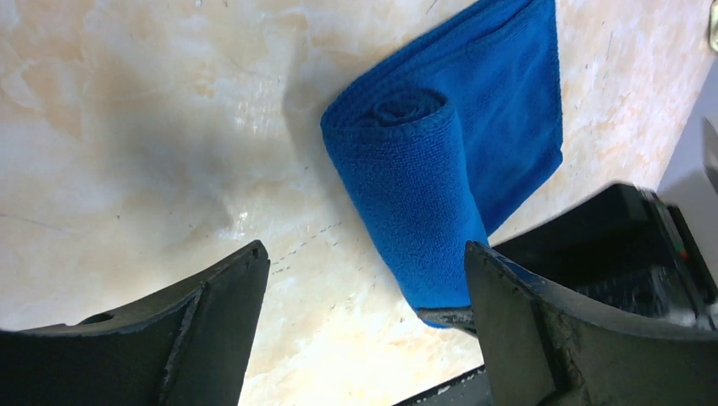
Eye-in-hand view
The axial distance from the jaws to the blue towel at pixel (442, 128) is 4.3 centimeters.
The lateral offset of the blue towel from the gripper fingertips is 3.3 centimeters right.
